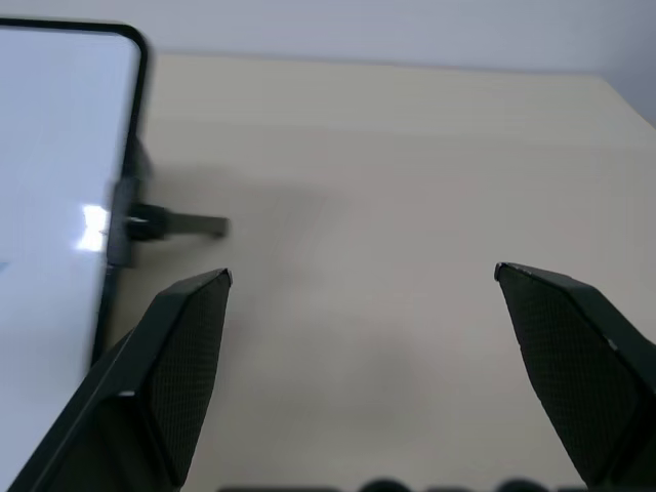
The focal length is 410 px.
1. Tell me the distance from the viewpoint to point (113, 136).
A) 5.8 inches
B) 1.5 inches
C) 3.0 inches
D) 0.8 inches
A
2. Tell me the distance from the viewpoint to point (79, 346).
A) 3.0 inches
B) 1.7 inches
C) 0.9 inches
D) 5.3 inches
D
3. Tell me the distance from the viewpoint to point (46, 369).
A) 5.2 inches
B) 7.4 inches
A
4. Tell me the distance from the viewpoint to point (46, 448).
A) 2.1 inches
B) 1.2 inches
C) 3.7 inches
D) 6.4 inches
A
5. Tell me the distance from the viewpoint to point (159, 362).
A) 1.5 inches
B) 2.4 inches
B
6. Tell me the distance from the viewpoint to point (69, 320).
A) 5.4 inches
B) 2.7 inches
A
